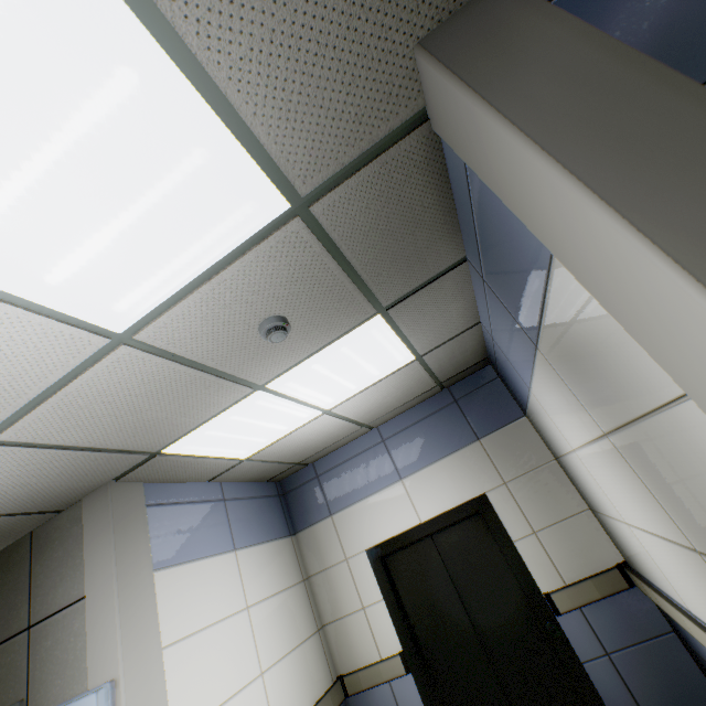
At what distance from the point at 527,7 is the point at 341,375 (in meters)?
2.23

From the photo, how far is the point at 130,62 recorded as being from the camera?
0.87 metres

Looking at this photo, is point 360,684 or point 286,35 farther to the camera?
point 360,684

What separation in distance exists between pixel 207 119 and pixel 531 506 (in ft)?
13.2

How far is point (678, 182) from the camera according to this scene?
2.19 feet

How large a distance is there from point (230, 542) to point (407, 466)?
204 centimetres

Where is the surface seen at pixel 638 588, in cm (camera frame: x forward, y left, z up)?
(306, -247, -204)

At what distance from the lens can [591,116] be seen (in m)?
0.78

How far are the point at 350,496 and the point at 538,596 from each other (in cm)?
210

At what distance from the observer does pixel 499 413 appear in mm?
3930

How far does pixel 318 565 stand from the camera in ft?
13.8

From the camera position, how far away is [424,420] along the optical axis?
167 inches

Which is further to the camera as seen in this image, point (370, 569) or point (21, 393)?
point (370, 569)

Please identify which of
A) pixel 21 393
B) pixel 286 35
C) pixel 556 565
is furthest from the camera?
pixel 556 565

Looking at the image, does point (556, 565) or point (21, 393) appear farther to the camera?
point (556, 565)

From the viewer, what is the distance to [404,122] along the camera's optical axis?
1.29 m

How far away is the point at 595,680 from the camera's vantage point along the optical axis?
299 centimetres

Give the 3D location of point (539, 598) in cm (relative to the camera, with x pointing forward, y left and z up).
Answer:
(327, -173, -227)

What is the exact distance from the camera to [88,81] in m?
0.87

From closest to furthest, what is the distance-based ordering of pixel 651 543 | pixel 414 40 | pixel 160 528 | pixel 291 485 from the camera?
pixel 414 40
pixel 651 543
pixel 160 528
pixel 291 485

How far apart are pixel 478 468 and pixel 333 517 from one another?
5.99 feet

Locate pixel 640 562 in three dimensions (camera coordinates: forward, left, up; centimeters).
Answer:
(253, -206, -150)

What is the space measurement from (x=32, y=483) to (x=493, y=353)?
3.69 meters
